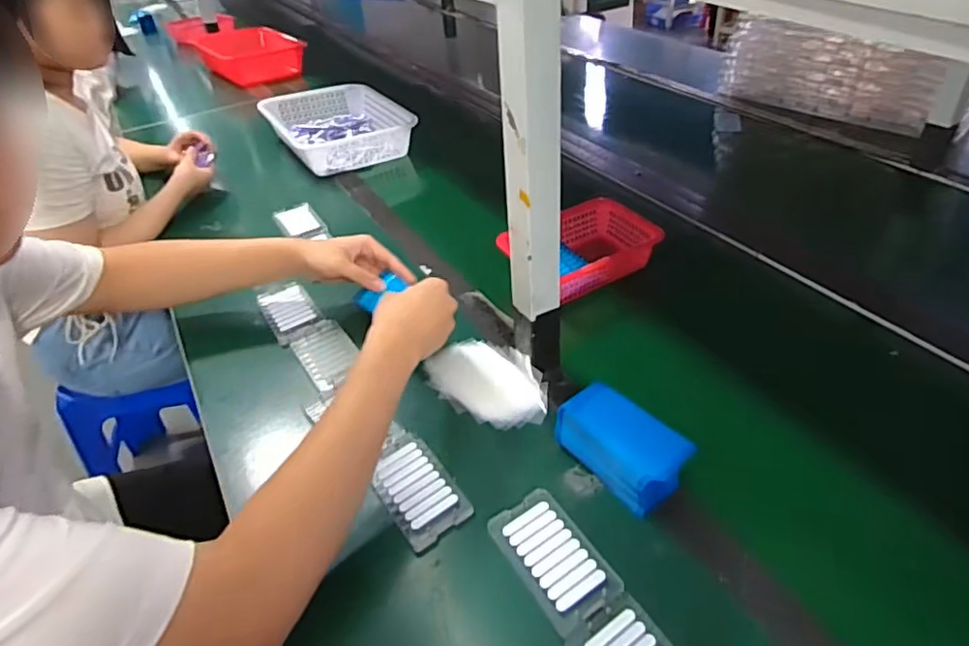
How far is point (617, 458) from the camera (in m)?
0.574
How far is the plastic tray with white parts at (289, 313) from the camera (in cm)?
84.8
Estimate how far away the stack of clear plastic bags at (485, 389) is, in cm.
71.9
